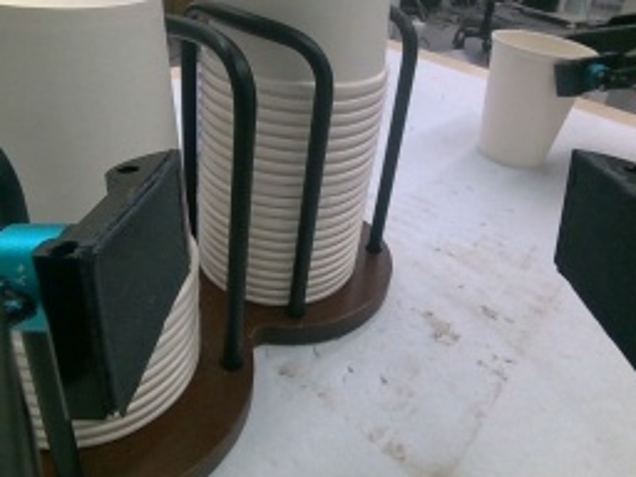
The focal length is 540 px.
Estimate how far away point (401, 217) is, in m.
0.331
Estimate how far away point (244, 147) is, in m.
0.156
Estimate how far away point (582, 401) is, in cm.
22.3
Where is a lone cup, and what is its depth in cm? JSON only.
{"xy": [532, 93], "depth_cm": 38.3}
